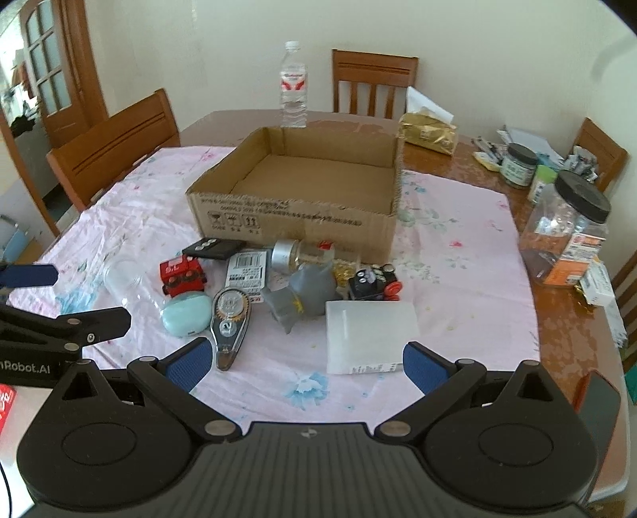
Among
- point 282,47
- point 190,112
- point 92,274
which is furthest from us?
point 190,112

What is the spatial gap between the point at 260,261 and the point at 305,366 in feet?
0.452

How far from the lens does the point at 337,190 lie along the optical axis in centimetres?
43.5

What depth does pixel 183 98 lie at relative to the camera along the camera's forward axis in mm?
1432

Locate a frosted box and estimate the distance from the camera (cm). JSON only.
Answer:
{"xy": [372, 335], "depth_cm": 24.7}

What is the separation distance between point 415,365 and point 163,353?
0.840ft

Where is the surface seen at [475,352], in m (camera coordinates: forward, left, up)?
(0.264, -0.172, -0.082)

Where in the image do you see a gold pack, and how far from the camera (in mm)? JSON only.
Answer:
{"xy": [428, 132], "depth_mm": 550}

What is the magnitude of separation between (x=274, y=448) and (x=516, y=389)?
0.214 feet

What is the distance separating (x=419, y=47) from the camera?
963mm

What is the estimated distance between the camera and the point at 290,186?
0.445m

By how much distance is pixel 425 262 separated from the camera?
1.150 ft

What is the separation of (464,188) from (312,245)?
0.341 metres

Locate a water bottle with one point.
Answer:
[294, 92]

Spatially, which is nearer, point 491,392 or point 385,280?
point 491,392

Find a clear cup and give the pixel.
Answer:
[124,279]

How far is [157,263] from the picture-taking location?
0.364 meters

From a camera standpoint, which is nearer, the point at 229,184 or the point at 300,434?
the point at 300,434

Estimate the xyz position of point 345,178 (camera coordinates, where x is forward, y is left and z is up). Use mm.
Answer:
(464, -61, 155)

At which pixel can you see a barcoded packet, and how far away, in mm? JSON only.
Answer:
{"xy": [246, 268], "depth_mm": 340}

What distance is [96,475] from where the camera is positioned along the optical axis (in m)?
0.033

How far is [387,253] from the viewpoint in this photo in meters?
0.324

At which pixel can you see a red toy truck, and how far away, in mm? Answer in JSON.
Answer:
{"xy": [183, 275], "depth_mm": 313}
